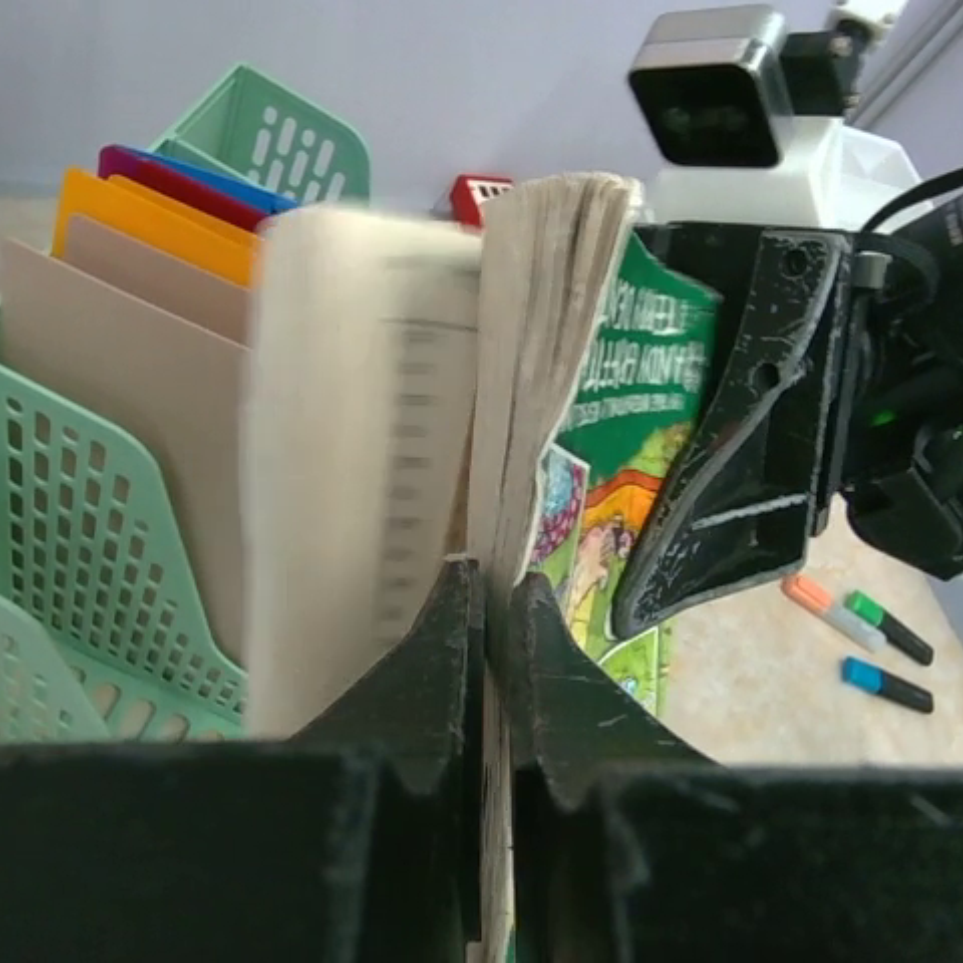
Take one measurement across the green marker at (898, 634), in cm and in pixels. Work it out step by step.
Actual span ≈ 11.1 cm
Edges: (849, 596), (932, 660)
Span in the image = √((932 − 849)² + (660 − 596)²) = 105 px
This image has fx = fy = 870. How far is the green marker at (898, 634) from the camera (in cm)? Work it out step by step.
Depth = focal length × actual span ÷ span in the image = 870 × 11.1 ÷ 105 = 92.0 cm
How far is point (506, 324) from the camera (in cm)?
13.4
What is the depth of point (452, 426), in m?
0.156
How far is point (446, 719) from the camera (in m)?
0.083
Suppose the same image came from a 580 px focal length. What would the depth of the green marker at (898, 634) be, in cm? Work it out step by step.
Depth = focal length × actual span ÷ span in the image = 580 × 11.1 ÷ 105 = 61.3 cm
